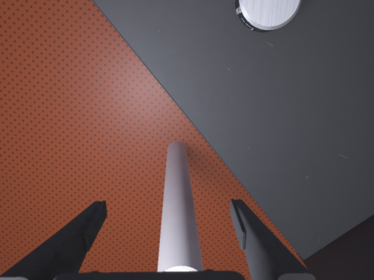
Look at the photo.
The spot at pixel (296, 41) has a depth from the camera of 40.1 cm.
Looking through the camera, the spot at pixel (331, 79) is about 41.8 cm away.
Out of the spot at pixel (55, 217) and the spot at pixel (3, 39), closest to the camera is the spot at pixel (3, 39).
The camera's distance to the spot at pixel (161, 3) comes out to 37.9 cm.
